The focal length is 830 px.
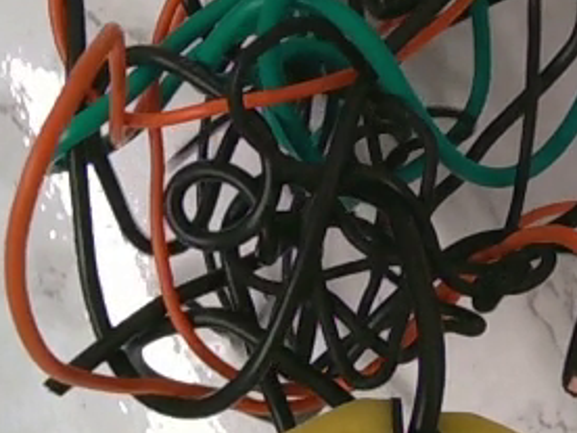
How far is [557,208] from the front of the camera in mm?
149

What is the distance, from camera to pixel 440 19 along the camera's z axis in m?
0.13

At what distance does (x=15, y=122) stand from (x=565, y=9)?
4.58 inches

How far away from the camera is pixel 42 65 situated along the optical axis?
0.593ft

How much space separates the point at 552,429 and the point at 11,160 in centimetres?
12.3

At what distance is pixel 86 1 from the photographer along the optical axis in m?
0.18

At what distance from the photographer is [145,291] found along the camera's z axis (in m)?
0.18

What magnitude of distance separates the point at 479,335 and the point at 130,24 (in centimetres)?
9.5

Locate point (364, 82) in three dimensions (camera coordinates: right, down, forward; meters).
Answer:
(0.010, -0.018, 0.112)

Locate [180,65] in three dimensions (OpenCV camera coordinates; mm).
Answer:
(-15, -22, 120)

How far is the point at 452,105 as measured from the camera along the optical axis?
15.5 cm

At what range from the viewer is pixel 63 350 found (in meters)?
0.18

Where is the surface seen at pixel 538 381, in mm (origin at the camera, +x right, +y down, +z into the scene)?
(47, 31, 153)

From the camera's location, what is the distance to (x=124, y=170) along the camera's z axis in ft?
0.58

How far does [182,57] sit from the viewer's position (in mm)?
121
